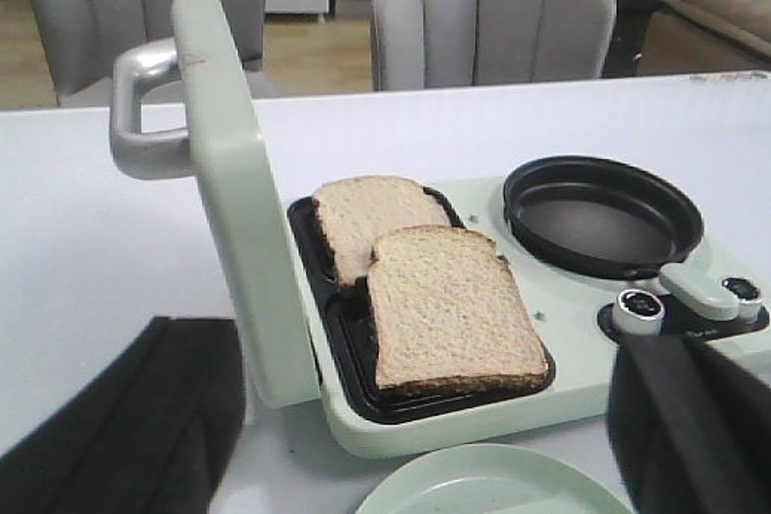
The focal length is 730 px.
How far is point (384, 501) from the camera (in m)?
0.424
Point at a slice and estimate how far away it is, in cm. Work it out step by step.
Pixel: (455, 333)
Opposite edges: (373, 313), (524, 306)
Span in pixels = √((524 − 373)² + (313 − 306)²) = 151 px
True span ≈ 10.2 cm
Depth = focal length × true span ÷ span in pixels = 730 × 10.2 ÷ 151 = 49.3 cm
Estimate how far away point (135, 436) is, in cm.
8.0
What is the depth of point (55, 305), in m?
0.565
